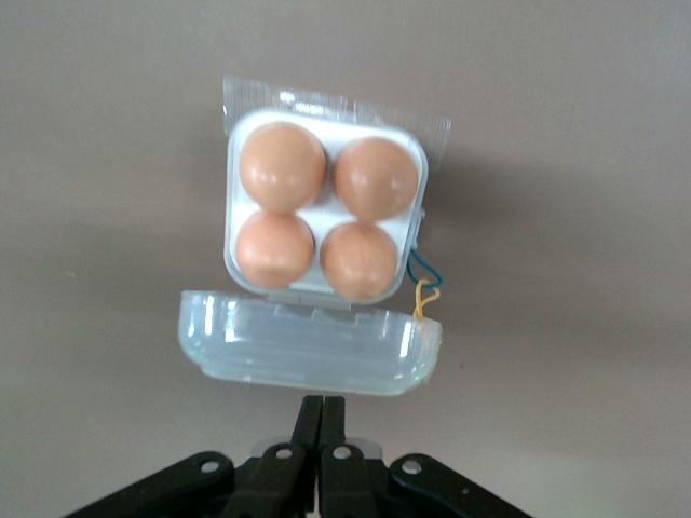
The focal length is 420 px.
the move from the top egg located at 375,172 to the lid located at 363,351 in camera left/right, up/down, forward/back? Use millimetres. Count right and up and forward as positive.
-4, -95, 44

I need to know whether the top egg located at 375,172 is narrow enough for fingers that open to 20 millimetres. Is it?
nope

